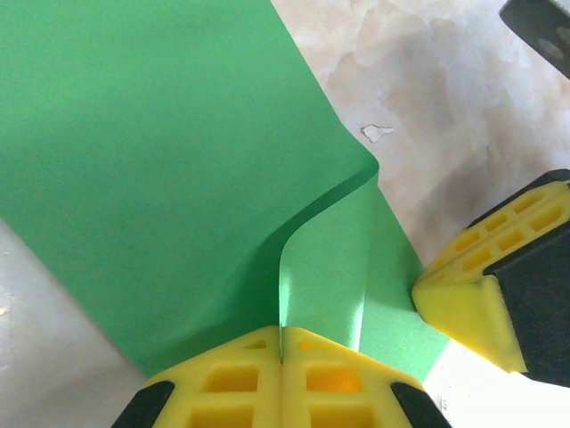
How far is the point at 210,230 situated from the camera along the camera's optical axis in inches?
3.90

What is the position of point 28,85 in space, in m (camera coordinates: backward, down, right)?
(-0.080, -0.031, -0.058)

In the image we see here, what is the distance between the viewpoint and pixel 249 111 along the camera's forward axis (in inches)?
4.25

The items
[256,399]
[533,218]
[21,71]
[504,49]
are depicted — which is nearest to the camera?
[256,399]

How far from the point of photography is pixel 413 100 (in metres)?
0.145

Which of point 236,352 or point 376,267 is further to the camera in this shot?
point 376,267

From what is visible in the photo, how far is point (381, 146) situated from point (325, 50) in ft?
0.134

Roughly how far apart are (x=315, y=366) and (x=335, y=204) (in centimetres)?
5.7

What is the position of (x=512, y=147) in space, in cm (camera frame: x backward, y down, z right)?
(-18.1, -3.6, 12.2)

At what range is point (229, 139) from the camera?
0.104 metres

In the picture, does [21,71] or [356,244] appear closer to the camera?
[21,71]

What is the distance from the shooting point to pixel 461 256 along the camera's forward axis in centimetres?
12.4

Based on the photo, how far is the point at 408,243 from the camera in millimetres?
138

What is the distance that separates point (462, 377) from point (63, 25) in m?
0.187

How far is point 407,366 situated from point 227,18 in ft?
0.447

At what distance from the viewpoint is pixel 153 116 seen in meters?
0.094

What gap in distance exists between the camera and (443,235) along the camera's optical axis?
0.149 m

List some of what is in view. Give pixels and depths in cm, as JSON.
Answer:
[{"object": "sheet", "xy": [161, 152], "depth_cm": 9.4}]
